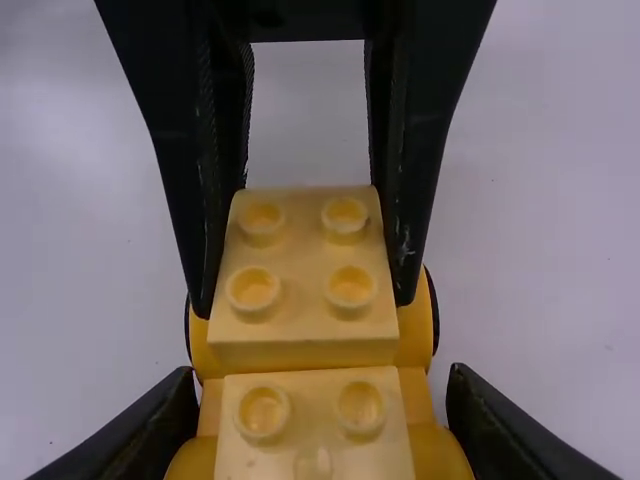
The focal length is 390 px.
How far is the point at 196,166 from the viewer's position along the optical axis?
2.55 inches

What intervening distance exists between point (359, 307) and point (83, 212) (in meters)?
0.135

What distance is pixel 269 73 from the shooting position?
0.219 metres

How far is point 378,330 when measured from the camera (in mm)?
68

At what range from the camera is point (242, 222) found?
8.0 cm

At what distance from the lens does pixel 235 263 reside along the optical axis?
76 millimetres

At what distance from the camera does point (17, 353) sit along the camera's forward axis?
4.64 inches

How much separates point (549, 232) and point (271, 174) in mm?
111

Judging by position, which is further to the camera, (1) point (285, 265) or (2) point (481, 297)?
(2) point (481, 297)

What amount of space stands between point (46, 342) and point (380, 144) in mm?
116

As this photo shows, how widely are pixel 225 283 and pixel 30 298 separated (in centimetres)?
9.8

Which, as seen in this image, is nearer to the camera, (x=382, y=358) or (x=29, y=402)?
(x=382, y=358)

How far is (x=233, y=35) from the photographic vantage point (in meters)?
0.099

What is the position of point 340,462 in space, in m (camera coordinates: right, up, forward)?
(0.003, -0.034, 0.061)

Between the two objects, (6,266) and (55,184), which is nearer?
(6,266)

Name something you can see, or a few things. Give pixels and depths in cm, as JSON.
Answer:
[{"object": "held block", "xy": [300, 300], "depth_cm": 7.1}]

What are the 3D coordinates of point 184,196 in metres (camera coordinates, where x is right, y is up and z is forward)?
(-0.023, 0.008, 0.067)

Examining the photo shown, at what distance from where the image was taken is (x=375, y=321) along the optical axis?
0.227 feet
